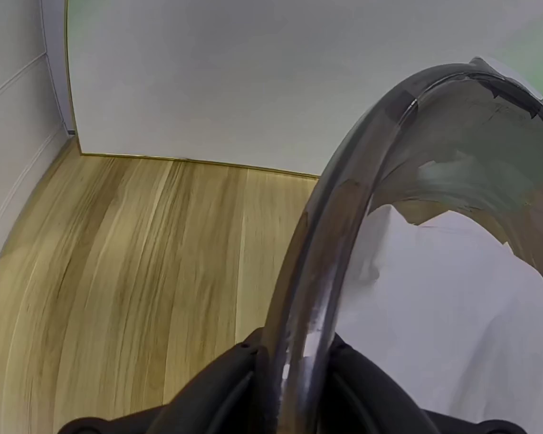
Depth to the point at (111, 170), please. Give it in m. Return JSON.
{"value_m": 0.437}
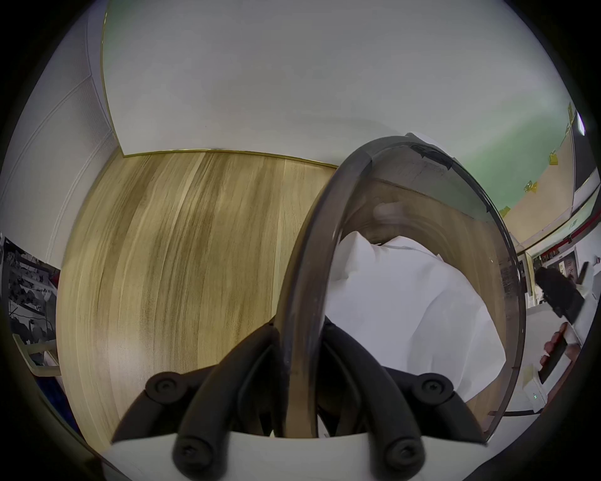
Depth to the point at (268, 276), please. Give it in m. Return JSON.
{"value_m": 0.204}
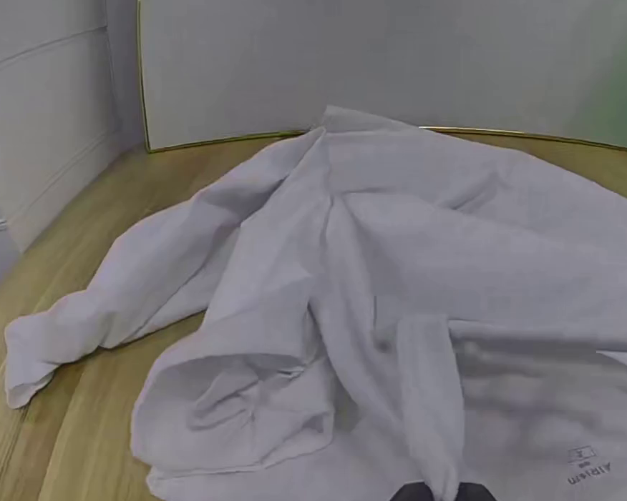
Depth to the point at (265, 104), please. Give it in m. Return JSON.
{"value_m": 0.560}
